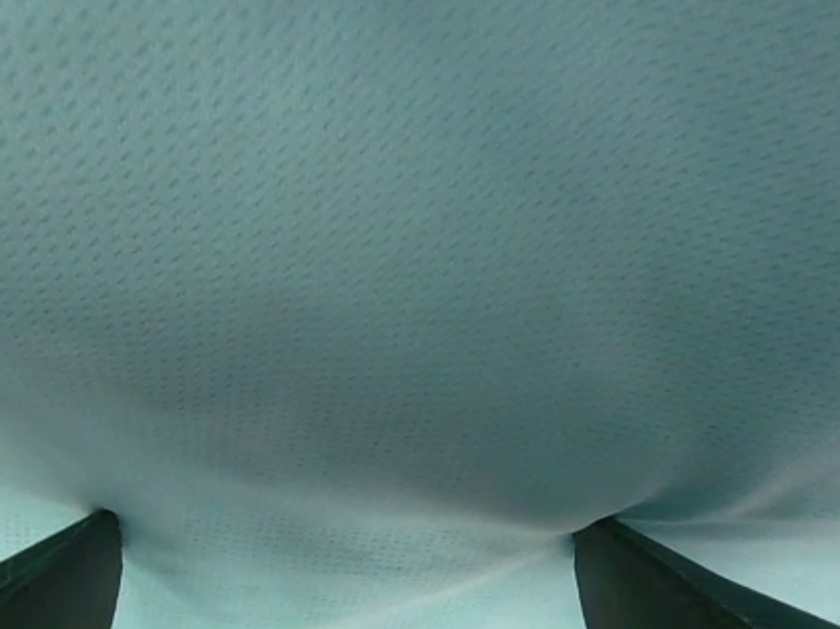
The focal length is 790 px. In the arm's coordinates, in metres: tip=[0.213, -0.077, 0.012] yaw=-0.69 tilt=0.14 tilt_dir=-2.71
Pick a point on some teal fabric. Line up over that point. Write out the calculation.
Teal fabric: pixel (366, 266)
Going straight down, the gripper lands at: (346, 525)
Gap right in the image ≈ 0.002 m
Gap up in the image ≈ 0.069 m
Image right, in the arm's axes = (cos(yaw), sin(yaw)) = (cos(-0.69), sin(-0.69)) = (0.771, -0.637)
Image up, in the arm's axes = (-sin(yaw), cos(yaw)) = (0.637, 0.771)
Move = gap right × image right + gap up × image up = 0.002 × (0.771, -0.637) + 0.069 × (0.637, 0.771) = (0.045, 0.052) m
New position = tip + move = (0.213, -0.077) + (0.045, 0.052) = (0.258, -0.025) m
Length of the move = √(0.045² + 0.052²) = 0.069 m
Already lined up (within 0.02 m)? 0.069 ≥ 0.02, so no
